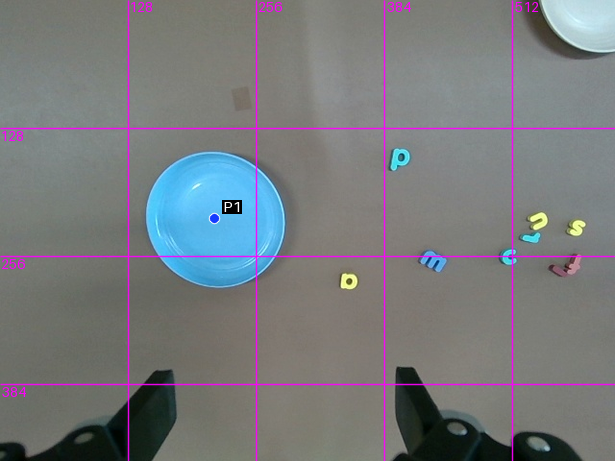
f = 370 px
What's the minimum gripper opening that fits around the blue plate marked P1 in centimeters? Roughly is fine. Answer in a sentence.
The breadth of the blue plate marked P1 is about 20 cm.

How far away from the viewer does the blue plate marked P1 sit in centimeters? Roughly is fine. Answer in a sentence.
In camera coordinates, the blue plate marked P1 has a depth of 55 cm.

